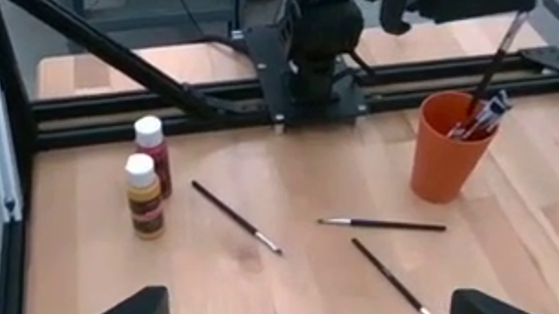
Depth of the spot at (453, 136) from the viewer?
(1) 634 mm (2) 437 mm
(1) 634 mm
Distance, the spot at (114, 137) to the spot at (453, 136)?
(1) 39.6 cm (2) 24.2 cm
(1) 39.6 cm
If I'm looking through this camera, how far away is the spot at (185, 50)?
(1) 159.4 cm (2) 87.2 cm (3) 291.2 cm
(2) 87.2 cm
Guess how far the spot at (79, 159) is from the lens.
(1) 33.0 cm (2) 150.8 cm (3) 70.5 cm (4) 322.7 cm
(3) 70.5 cm
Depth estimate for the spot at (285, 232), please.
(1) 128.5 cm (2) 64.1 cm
(2) 64.1 cm
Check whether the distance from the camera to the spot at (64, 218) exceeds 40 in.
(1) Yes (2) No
(2) No
